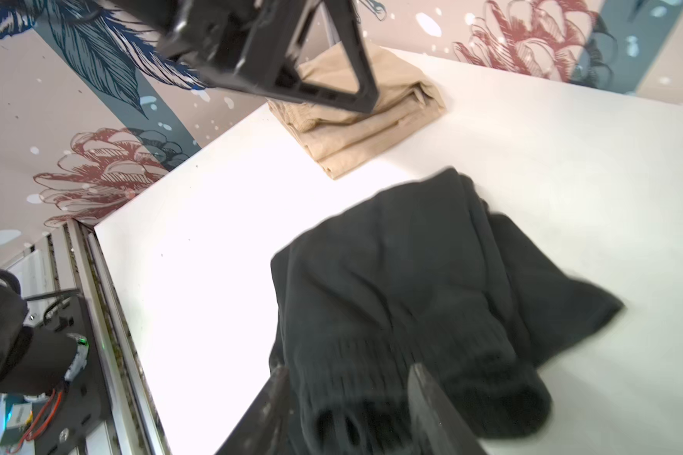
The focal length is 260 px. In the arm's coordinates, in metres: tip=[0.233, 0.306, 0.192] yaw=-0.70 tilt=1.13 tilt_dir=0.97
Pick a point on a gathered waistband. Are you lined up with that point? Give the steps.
Gathered waistband: at (359, 369)
Spot straight below the gripper: (380, 404)
Gap right in the image ≈ -0.012 m
Gap up in the image ≈ 0.019 m
Image right, in the arm's axes = (cos(yaw), sin(yaw)) = (cos(-0.70), sin(-0.70)) = (0.765, -0.644)
Image up, in the arm's axes = (-sin(yaw), cos(yaw)) = (0.644, 0.765)
Move = gap right × image right + gap up × image up = -0.012 × (0.765, -0.644) + 0.019 × (0.644, 0.765) = (0.003, 0.022) m
New position = tip + move = (0.233, 0.306) + (0.003, 0.022) = (0.236, 0.328) m
Length of the move = √(0.003² + 0.022²) = 0.022 m
Lined up (within 0.02 m)? 0.022 ≥ 0.02, so no
